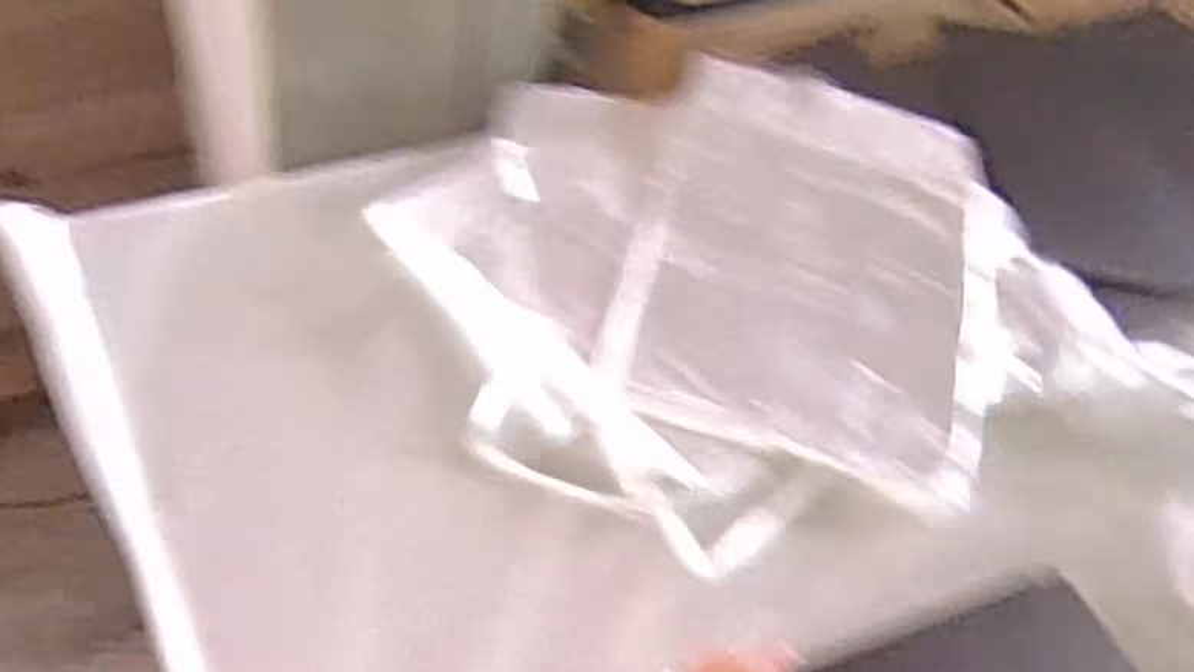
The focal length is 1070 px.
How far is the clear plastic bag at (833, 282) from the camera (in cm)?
82.7
